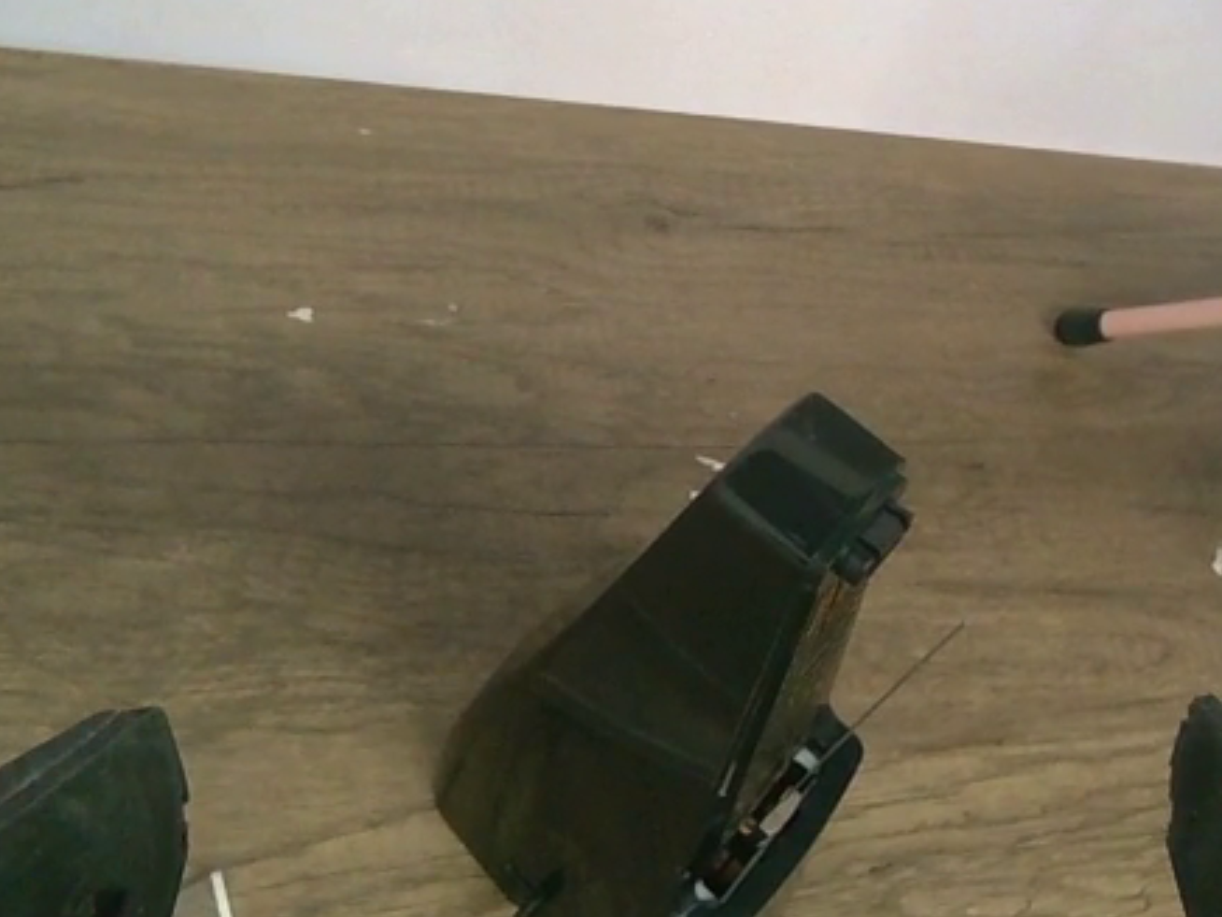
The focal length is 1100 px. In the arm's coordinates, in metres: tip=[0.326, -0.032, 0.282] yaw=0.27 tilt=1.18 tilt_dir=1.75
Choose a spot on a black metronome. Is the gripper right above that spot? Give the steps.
Black metronome: at (654, 761)
Where the gripper would land: below the picture
Gap right in the picture: about 0.027 m
Gap up in the picture: about 0.065 m
Picture right, in the arm's axes = (cos(yaw), sin(yaw)) = (cos(0.27), sin(0.27)) = (0.964, 0.267)
Picture up, in the arm's axes = (-sin(yaw), cos(yaw)) = (-0.267, 0.964)
Move = gap right * picture right + gap up * picture up = 0.027 * (0.964, 0.267) + 0.065 * (-0.267, 0.964) = (0.009, 0.070) m
Goal = tip + move = (0.326, -0.032) + (0.009, 0.070) = (0.335, 0.038) m
Length of the move = sqrt(0.009^2 + 0.070^2) = 0.071 m
Lined up (within 0.02 m)? 0.071 >= 0.02, so no
